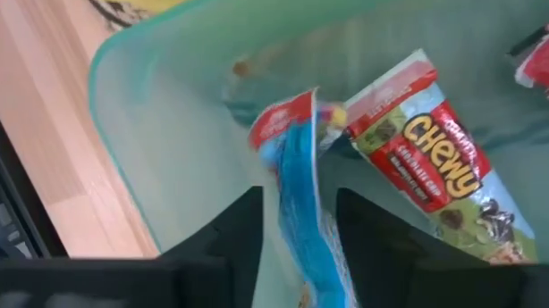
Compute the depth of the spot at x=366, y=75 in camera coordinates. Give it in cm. Looks like 13.0 cm.
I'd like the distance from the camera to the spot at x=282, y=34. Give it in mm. It's about 133 mm away.
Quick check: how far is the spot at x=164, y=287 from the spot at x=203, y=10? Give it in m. The distance is about 0.132 m.
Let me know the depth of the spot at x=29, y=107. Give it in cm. Around 19.5 cm.
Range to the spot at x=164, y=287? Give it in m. Maybe 0.034 m.
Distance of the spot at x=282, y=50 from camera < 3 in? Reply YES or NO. NO
